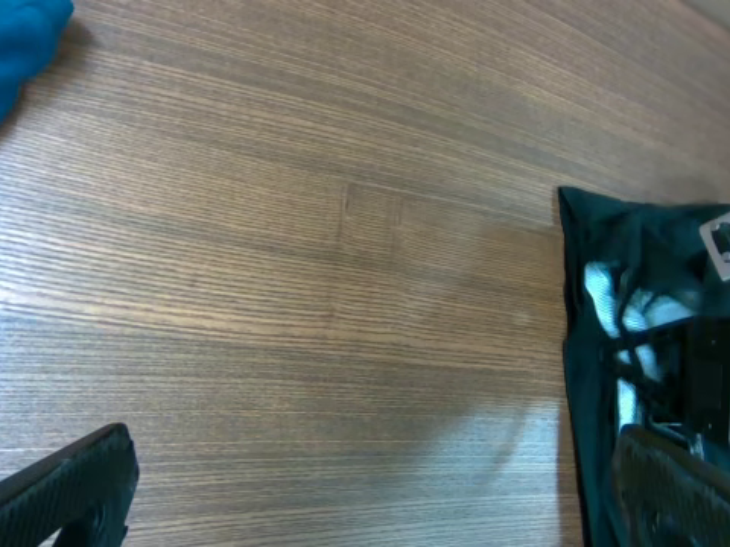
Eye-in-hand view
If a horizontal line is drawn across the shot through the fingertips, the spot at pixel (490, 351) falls above it.
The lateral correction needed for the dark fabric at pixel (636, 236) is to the right.
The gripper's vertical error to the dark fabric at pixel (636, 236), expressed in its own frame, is 72 mm down.
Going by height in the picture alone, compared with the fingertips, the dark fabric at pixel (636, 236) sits higher.
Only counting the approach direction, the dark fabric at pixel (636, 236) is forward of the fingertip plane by 295 mm.
